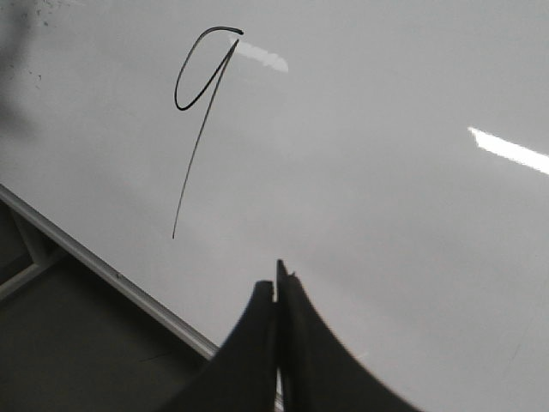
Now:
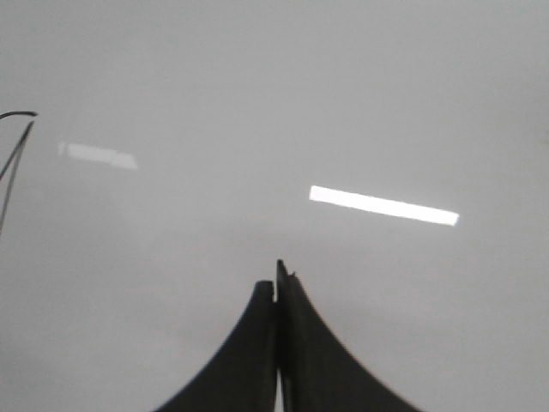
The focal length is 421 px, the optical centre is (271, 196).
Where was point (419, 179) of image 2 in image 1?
out of view
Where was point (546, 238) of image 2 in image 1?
out of view
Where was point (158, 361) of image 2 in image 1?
[314, 293]
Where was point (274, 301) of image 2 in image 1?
on the gripper
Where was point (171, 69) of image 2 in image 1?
[394, 0]
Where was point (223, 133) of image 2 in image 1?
[437, 85]
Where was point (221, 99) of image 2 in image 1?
[445, 44]
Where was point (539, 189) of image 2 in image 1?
out of view
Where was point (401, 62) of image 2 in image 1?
out of view
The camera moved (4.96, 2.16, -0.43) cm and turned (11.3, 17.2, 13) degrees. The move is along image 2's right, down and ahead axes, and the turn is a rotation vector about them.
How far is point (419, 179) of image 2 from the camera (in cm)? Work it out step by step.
Match in image 1: out of view, so can't triangulate
Depth by eye ~ 32.6 cm
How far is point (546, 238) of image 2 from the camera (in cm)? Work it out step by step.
Match in image 1: out of view, so can't triangulate
Depth by eye ~ 30.8 cm
